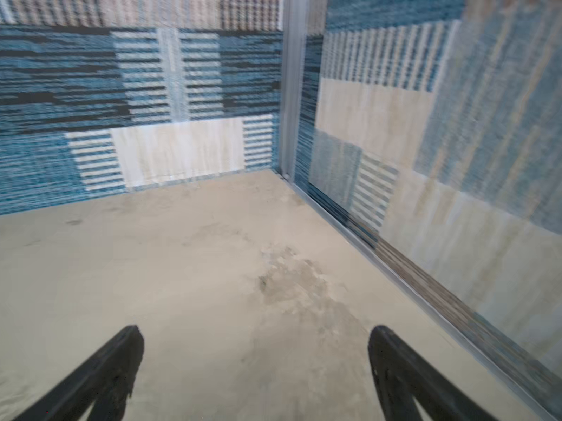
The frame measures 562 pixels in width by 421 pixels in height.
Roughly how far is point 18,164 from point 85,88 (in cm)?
16.7

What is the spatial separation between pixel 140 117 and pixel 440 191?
48.1cm

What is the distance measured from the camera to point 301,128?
521mm

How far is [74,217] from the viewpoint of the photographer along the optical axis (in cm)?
34.5

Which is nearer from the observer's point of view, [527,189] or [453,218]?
[527,189]

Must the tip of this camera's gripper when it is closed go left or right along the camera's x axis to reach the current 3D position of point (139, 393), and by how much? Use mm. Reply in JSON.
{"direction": "left", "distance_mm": 99}

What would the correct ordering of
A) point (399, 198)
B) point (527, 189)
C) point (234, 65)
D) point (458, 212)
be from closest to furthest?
1. point (527, 189)
2. point (458, 212)
3. point (399, 198)
4. point (234, 65)

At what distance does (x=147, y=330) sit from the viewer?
0.708ft

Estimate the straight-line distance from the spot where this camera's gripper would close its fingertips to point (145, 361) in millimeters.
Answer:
164

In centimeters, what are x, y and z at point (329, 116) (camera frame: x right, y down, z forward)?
(8.5, -15.8, 43.4)

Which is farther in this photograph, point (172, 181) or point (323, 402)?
point (172, 181)

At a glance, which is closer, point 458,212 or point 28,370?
point 28,370

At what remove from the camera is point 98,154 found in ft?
1.327

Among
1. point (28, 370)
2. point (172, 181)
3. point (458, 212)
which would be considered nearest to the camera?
point (28, 370)

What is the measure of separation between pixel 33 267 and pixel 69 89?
0.270 meters

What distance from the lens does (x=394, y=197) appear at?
1.146 ft

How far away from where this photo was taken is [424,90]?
0.933ft

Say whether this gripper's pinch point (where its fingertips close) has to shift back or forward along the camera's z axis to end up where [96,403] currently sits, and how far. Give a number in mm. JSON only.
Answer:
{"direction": "back", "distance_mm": 26}

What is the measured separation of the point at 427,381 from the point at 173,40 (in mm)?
508

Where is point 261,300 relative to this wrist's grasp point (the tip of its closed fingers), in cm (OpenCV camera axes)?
(-1.1, 4.2, 16.2)

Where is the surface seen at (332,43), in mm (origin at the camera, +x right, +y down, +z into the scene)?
(81, -255, 394)

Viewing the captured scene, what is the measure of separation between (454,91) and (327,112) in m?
0.210

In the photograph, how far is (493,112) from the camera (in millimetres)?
236

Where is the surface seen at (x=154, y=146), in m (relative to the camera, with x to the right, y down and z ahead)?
(-0.251, -0.119, 0.444)

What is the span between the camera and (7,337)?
0.639 ft

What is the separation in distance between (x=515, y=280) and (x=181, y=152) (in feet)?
1.683

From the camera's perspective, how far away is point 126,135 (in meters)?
0.414
